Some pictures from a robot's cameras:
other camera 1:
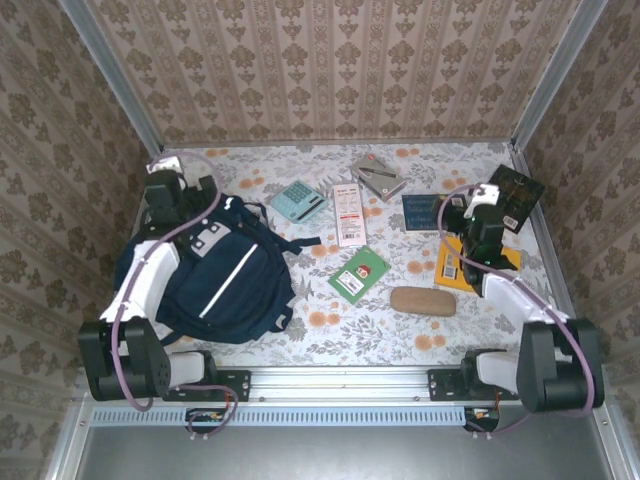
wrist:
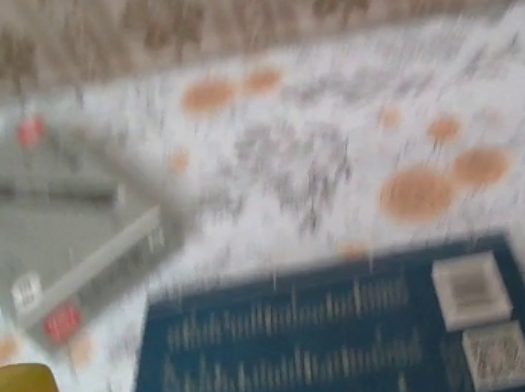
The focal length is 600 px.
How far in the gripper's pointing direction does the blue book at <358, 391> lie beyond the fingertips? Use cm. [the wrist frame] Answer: 11.4
